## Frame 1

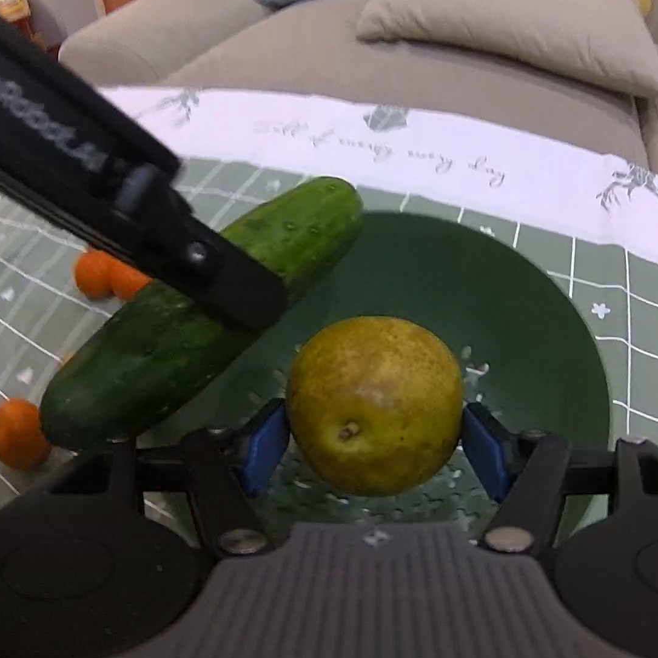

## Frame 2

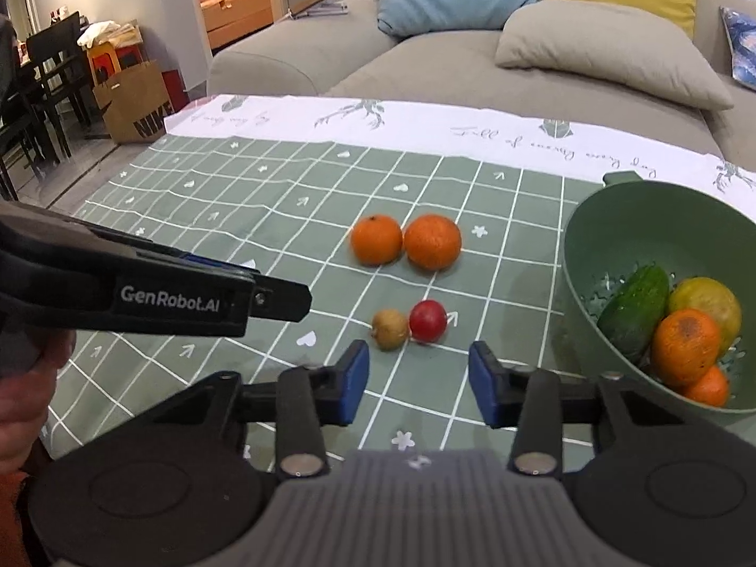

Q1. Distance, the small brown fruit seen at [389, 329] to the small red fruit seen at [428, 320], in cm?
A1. around 2.7 centimeters

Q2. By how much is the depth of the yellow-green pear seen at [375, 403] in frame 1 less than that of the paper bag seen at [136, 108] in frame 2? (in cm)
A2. 131.9 centimeters

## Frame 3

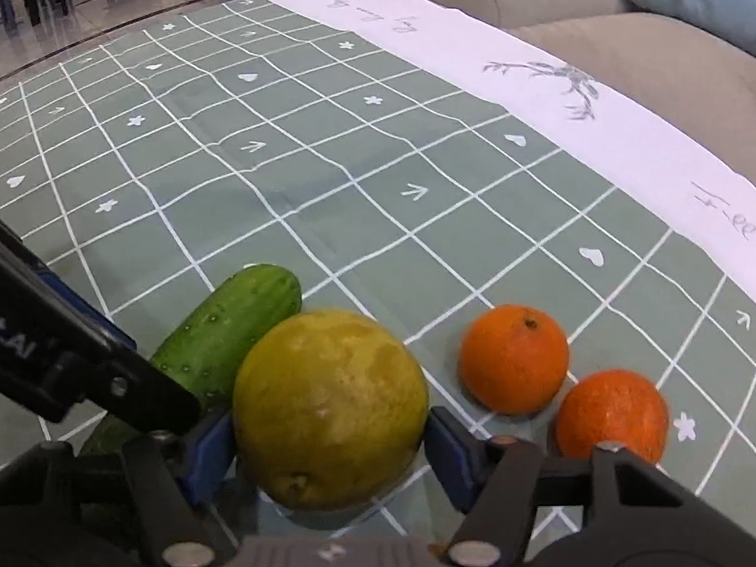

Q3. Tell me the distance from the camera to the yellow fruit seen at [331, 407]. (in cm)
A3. around 11.2 centimeters

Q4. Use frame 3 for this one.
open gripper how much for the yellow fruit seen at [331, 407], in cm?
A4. around 5.2 centimeters

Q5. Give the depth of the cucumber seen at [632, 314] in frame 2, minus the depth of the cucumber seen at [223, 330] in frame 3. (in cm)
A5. 3.7 centimeters

